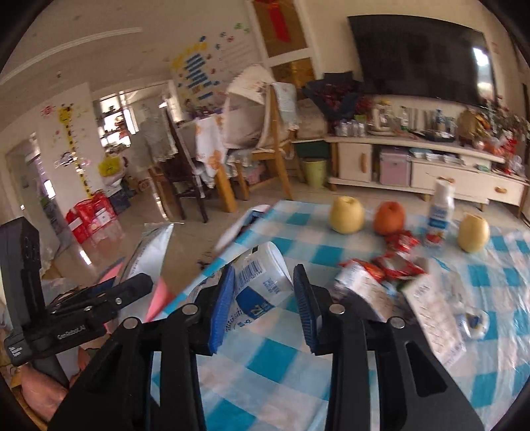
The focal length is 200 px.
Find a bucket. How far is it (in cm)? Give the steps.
Pixel: (315, 168)
Edges: (304, 173), (326, 173)
Apparent span = 326 − 304 = 22 px
True span ≈ 18.4 cm
Depth = focal length × true span ÷ apparent span = 200 × 18.4 ÷ 22 = 167.3 cm
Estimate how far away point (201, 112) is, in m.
1.926
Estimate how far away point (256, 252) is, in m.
0.118
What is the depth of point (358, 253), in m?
0.365
